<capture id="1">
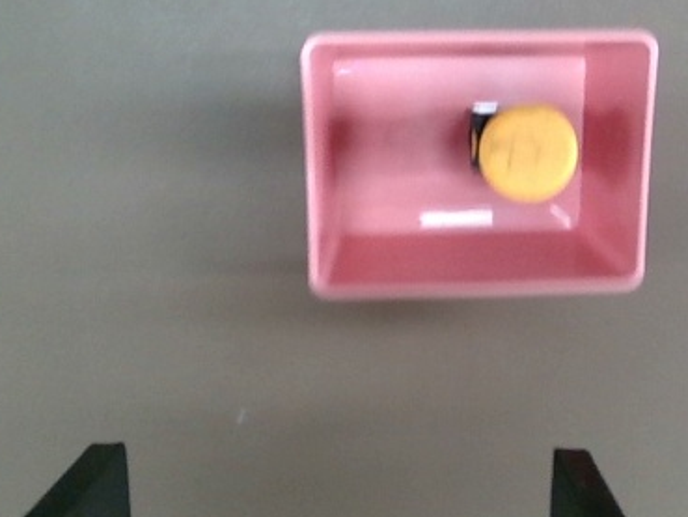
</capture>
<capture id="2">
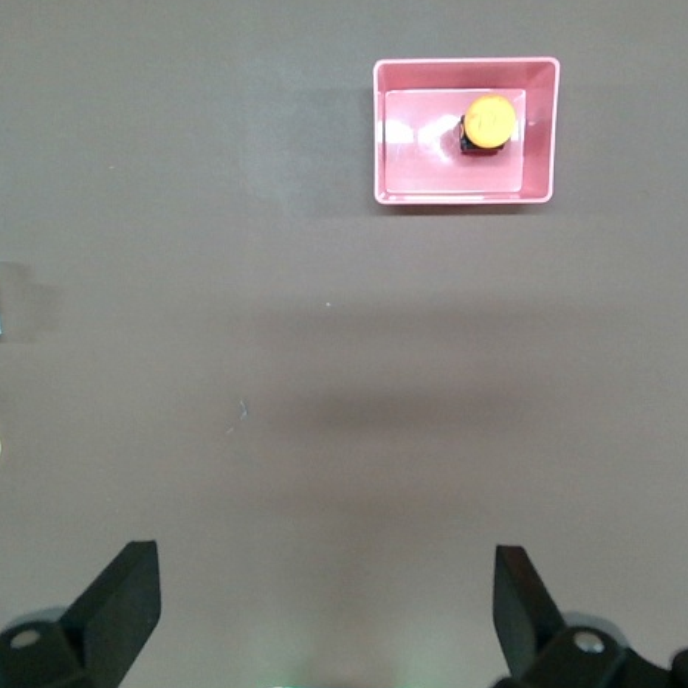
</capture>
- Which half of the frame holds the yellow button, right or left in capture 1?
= right
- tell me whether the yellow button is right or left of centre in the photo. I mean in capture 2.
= right
